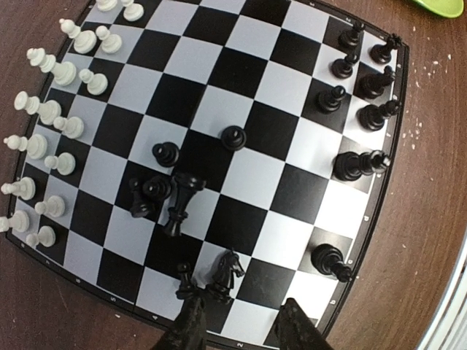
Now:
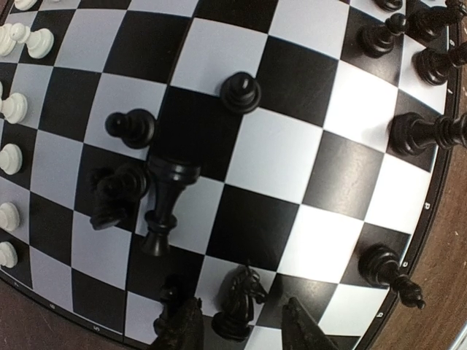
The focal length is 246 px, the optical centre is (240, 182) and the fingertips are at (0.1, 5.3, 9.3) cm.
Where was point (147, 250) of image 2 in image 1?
[167, 231]
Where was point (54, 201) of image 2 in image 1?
[98, 197]
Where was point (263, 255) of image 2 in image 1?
[242, 244]
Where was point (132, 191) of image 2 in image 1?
[161, 193]
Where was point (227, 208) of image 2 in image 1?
[220, 210]
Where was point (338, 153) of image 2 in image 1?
[296, 178]
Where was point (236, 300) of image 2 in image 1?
[223, 272]
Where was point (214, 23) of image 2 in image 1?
[220, 90]
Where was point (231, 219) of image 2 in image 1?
[223, 217]
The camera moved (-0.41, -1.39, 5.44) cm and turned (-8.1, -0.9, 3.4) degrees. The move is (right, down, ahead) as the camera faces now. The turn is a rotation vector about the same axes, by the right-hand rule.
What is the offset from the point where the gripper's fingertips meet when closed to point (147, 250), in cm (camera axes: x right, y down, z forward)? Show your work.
In image 1: (167, 231)
Lens distortion: small
Corrected for the turn = (167, 231) rotated by (8.1, 0.9, -3.4) degrees = (174, 199)
Disparity in y = 199 - 250 = -51 px
Pixels from centre = 199 - 182 = 17 px
Depth = (focal length * move down - pixels from centre * move ahead) / disparity = (246 * (-1.39) - 17 * 5.44) / (-51) = (-341.94 - 92.48) / (-51) = -434.42 / (-51) = 8.5 cm
Right of the camera: about -3.5 cm
Down from the camera: about 2.5 cm
From the fingertips = (right, down, depth) - fingertips = (-3.5, 2.5, 8.5) - (0.1, 5.3, 9.3) = (-3.6, -2.8, -0.8) cm
If I closed now, would that point be between the fingertips? no
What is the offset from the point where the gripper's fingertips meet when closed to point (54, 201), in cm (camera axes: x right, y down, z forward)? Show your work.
In image 1: (98, 197)
Lens distortion: too large to triangulate
Depth: about 9.5 cm
Right of the camera: about -8.9 cm
Down from the camera: about 0.9 cm
From the fingertips = (right, down, depth) - fingertips = (-8.9, 0.9, 9.5) - (0.1, 5.3, 9.3) = (-9.0, -4.4, 0.2) cm
If I closed now, would that point be between the fingertips? no
